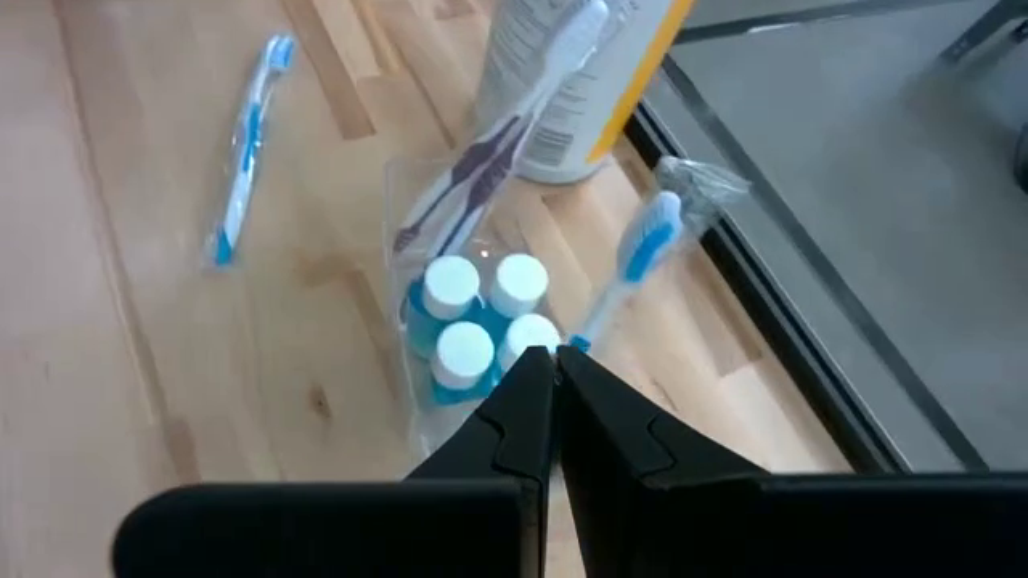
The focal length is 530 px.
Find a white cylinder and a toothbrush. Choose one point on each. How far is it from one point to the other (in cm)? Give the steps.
White cylinder: at (447, 294), depth ~ 21.4 cm
Toothbrush: at (277, 56), depth ~ 36.2 cm
Gap in the image plane ~ 21.3 cm
Depth gap = 36.2 - 21.4 = 14.8 cm
Distance = sqrt(gap in the image plane**2 + depth gap**2) = sqrt(21.3**2 + 14.8**2) = 25.9 cm
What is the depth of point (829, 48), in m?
2.089
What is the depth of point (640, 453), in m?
0.065
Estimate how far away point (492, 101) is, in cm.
34.0
